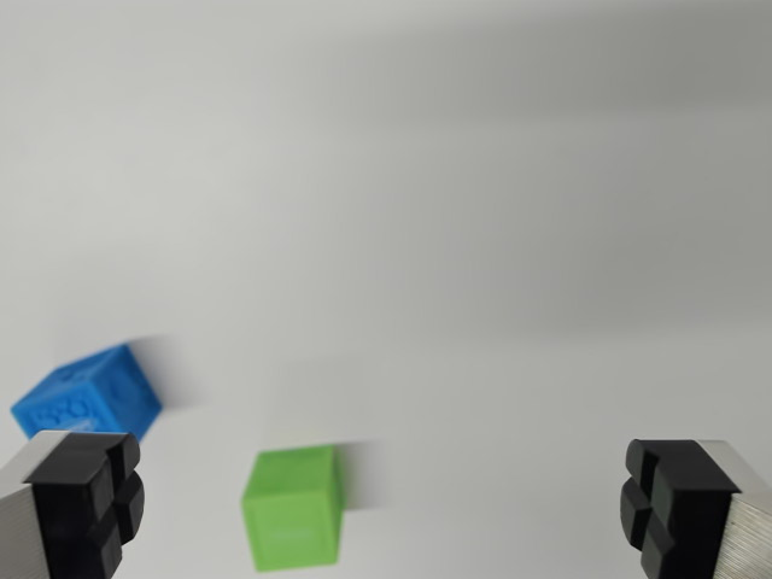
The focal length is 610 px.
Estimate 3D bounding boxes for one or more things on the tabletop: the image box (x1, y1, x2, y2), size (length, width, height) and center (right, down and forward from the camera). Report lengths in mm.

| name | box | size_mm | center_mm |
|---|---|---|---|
| green block | [241, 446, 345, 571] | [59, 58, 49] | [-58, 143, 412] |

